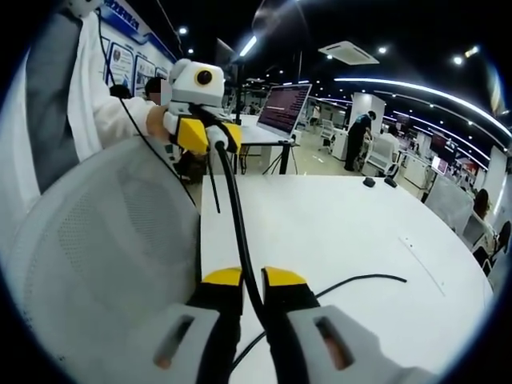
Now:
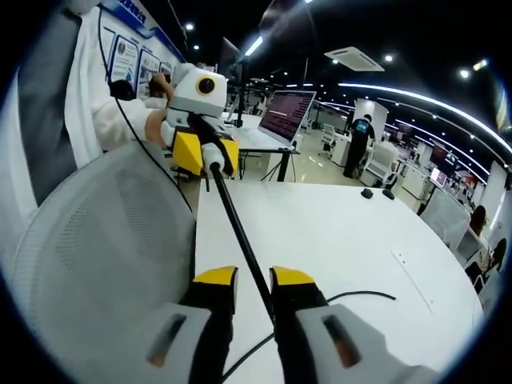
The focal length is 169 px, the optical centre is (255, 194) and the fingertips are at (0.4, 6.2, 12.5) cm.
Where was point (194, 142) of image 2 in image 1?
[197, 126]
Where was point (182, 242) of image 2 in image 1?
[186, 236]
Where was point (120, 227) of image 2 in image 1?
[123, 219]
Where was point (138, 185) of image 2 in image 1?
[140, 178]
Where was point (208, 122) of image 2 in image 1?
[209, 111]
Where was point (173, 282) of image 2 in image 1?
[178, 279]
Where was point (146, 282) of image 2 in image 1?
[151, 278]
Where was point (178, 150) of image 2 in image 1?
[182, 133]
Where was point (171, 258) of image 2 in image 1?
[176, 254]
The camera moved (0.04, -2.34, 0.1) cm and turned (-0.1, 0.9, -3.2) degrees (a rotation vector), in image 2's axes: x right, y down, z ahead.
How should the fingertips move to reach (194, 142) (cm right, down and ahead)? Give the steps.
In image 1: (197, 126)
Lens distortion: too large to triangulate
Depth by eye ≈ 14.0 cm
Right of the camera ≈ -5.6 cm
Down from the camera ≈ -4.6 cm
From the fingertips = (right, down, depth) - fingertips = (-5.6, -4.6, 14.0) - (0.4, 6.2, 12.5) = (-6.0, -10.8, 1.5) cm
Between the fingers? no
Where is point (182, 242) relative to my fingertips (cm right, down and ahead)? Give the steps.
In image 1: (186, 236)
Lens distortion: too large to triangulate
Depth by eye ≈ 32.8 cm
Right of the camera ≈ -15.9 cm
Down from the camera ≈ 10.3 cm
From the fingertips = (right, down, depth) - fingertips = (-15.9, 10.3, 32.8) - (0.4, 6.2, 12.5) = (-16.3, 4.1, 20.3) cm
Between the fingers? no
